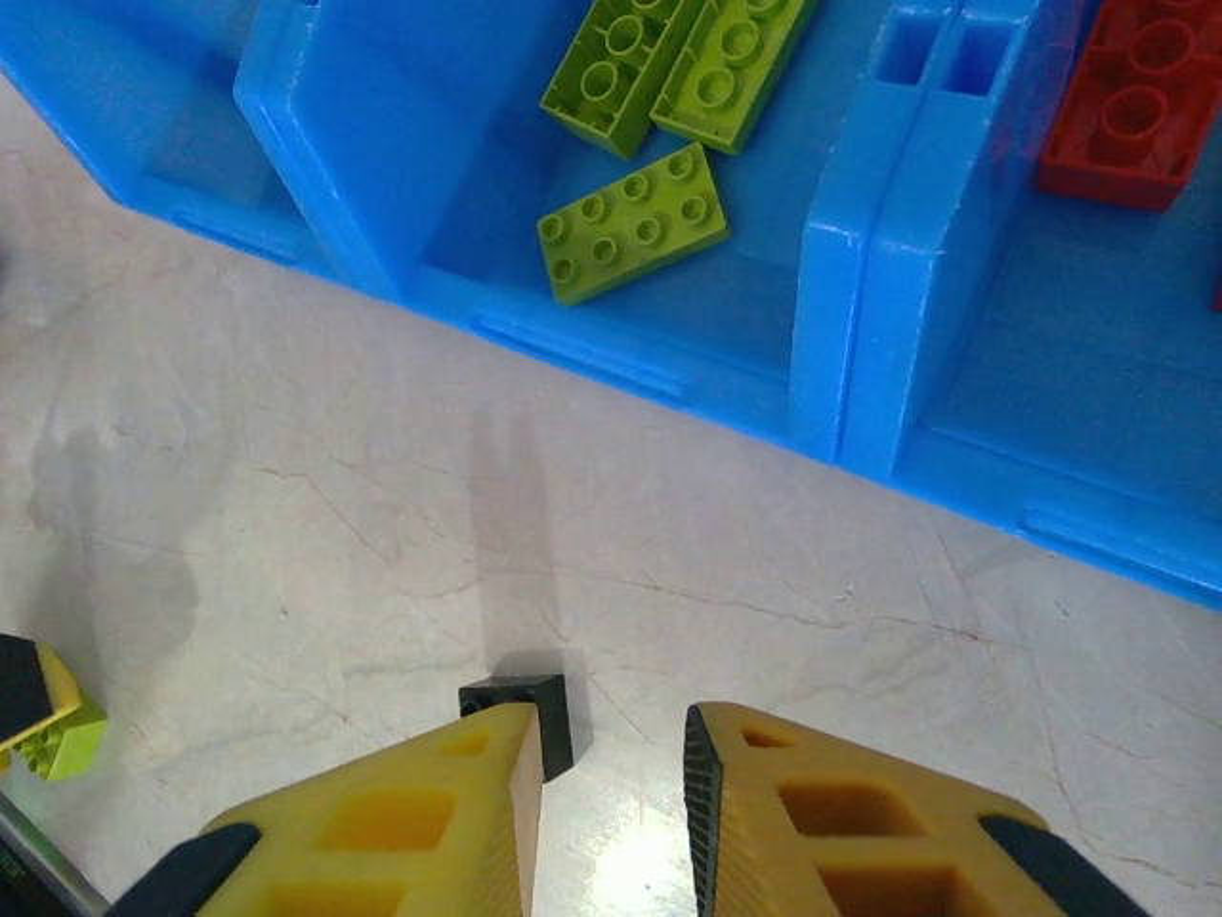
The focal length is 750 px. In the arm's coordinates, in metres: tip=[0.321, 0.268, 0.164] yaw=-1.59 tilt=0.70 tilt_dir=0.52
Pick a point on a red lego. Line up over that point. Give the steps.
Red lego: pixel (1135, 104)
Where the gripper would land: (811, 631)
Offset right in the picture ≈ 0.089 m
Offset up in the picture ≈ 0.134 m
Picture right, in the arm's axes = (cos(yaw), sin(yaw)) = (cos(-1.59), sin(-1.59)) = (-0.019, -1.000)
Picture up, in the arm's axes = (-sin(yaw), cos(yaw)) = (1.000, -0.019)
Move = offset right · picture right + offset up · picture up = 0.089 · (-0.019, -1.000) + 0.134 · (1.000, -0.019) = (0.132, -0.092) m
New position = tip + move = (0.321, 0.268) + (0.132, -0.092) = (0.453, 0.176) m
Length of the move = √(0.132² + (-0.092)²) = 0.161 m
Lined up before moving (within 0.02 m)? 0.161 ≥ 0.02, so no
